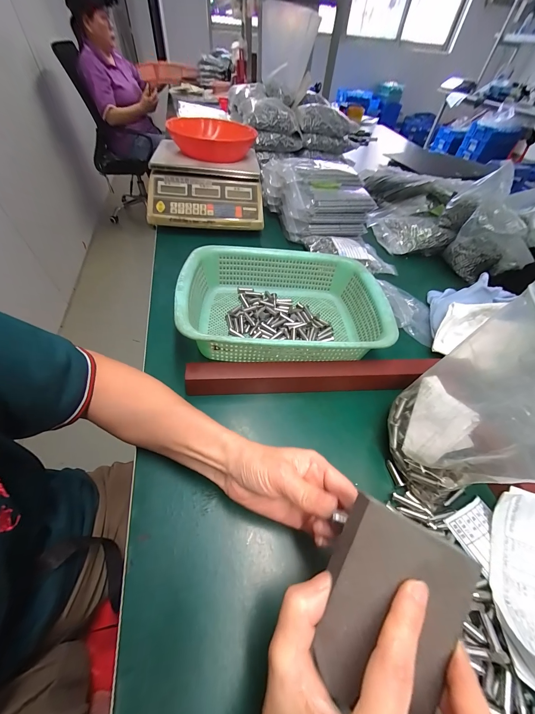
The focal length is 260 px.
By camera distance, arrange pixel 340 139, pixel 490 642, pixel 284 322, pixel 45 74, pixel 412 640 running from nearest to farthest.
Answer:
1. pixel 412 640
2. pixel 490 642
3. pixel 284 322
4. pixel 340 139
5. pixel 45 74

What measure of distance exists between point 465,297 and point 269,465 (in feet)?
1.36

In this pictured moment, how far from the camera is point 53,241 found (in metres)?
1.35

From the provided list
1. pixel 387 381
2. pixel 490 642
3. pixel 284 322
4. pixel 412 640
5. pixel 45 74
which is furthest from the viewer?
pixel 45 74

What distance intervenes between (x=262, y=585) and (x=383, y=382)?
0.27 m

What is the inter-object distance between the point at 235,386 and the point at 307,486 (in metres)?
0.16

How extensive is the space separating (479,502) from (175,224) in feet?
2.26

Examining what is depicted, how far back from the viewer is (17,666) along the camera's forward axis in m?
0.24

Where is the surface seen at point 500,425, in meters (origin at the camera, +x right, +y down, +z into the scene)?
(0.171, 0.050, 0.190)

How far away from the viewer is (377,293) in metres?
0.40

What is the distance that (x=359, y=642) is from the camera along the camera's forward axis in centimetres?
14.5

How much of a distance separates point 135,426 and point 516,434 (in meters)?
0.32

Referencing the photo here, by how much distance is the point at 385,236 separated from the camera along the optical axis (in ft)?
2.14

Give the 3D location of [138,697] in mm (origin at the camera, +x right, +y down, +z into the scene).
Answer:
(-91, 239, 183)

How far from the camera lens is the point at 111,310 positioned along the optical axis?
165.6 cm

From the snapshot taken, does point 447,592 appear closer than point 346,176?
Yes

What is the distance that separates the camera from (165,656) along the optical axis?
0.20 m

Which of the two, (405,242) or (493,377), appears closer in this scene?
(493,377)

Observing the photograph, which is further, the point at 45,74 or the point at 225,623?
the point at 45,74

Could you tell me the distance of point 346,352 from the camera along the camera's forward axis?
353 millimetres

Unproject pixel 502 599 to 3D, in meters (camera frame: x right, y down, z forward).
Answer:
(0.202, 0.209, 0.223)

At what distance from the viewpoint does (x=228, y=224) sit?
0.59 metres

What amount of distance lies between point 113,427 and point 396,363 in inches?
14.11
